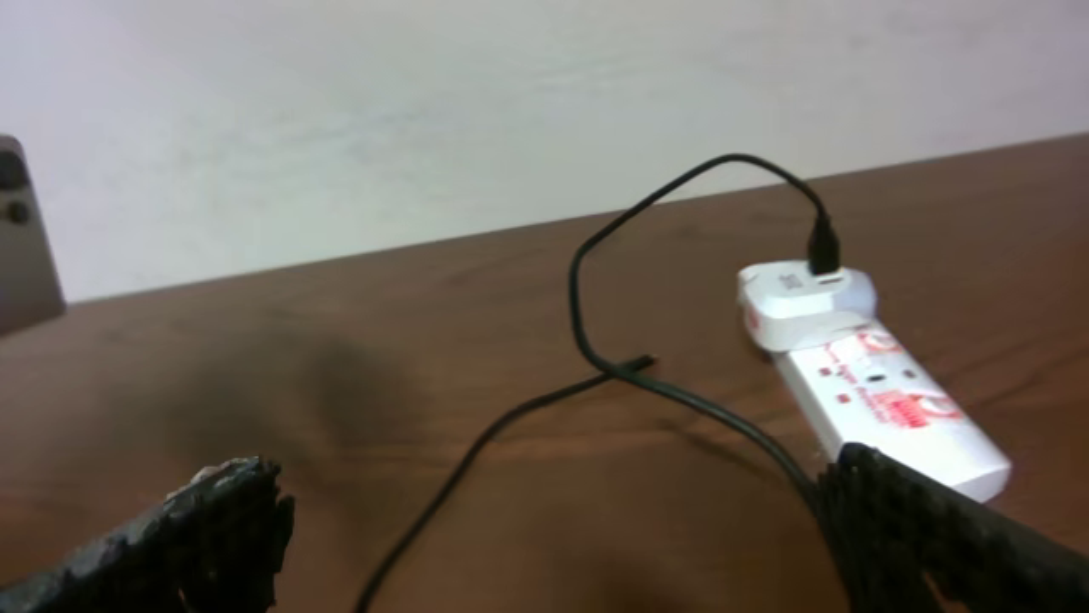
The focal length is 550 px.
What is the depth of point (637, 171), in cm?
58.6
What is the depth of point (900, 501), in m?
0.075
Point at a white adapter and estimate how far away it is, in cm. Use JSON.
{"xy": [807, 309], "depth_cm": 31.2}
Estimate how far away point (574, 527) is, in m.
0.282
